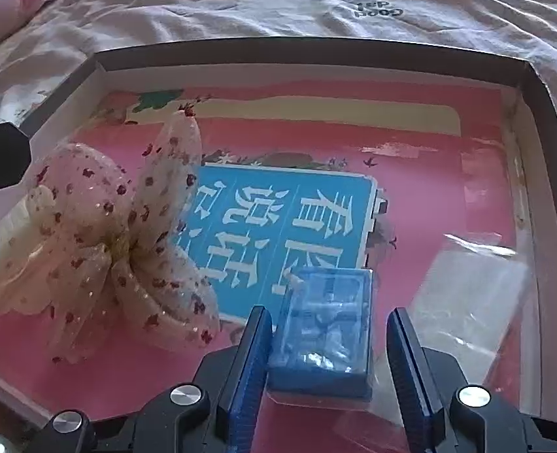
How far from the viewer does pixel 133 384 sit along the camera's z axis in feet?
0.463

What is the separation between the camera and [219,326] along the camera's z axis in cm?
15.0

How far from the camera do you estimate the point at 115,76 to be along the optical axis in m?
0.273

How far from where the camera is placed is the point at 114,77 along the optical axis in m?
0.274

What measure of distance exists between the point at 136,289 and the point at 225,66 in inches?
6.46

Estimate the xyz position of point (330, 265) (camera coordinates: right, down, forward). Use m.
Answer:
(0.021, 0.015, 0.159)

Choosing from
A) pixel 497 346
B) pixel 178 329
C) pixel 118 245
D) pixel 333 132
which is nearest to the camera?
pixel 497 346

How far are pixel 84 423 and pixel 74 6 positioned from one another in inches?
26.09

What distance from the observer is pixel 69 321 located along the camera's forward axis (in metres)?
0.136

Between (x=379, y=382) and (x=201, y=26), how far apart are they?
34.3cm

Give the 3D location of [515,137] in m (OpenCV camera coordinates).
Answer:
(0.127, -0.048, 0.186)

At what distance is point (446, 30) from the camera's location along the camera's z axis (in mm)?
276

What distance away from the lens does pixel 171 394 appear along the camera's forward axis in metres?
0.077

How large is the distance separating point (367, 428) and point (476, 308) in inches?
2.10

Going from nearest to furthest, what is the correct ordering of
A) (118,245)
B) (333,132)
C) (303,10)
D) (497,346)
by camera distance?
(497,346) → (118,245) → (333,132) → (303,10)

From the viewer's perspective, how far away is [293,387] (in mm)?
107

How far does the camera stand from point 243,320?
151 millimetres

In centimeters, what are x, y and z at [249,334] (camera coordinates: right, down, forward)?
(-0.8, 2.8, 10.3)

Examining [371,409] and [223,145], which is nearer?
[371,409]

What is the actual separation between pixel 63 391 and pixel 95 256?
0.201 ft

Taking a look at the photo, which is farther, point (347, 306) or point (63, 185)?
point (63, 185)

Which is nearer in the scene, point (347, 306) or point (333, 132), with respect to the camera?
point (347, 306)

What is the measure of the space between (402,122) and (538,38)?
0.546 ft
